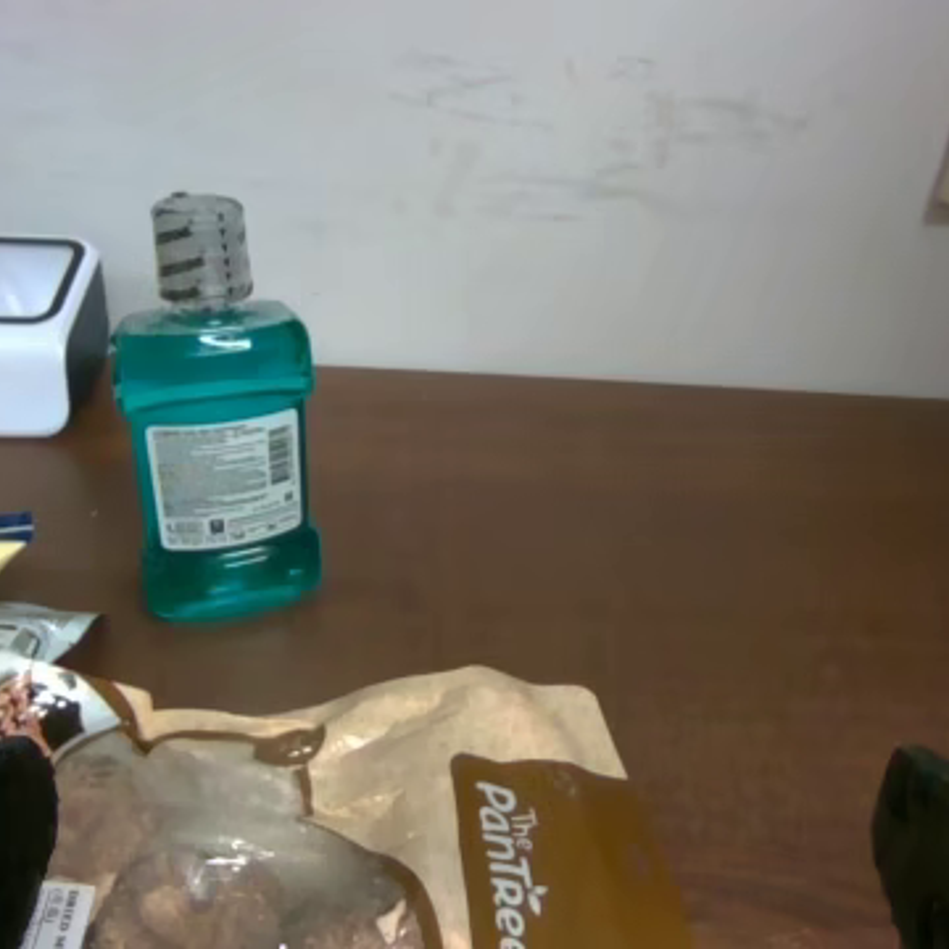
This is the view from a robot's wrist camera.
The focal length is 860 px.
### If the barcode were pushed sideways toward the image's middle, would it go right or left?
right

### Trimming one side off the image so that the blue bottle at (214, 378) is cut out, which side goes, the right or left?
left

### To tap the barcode on the edge farthest from the gripper, which edge should the gripper aim for, right or left as seen by the camera?
left

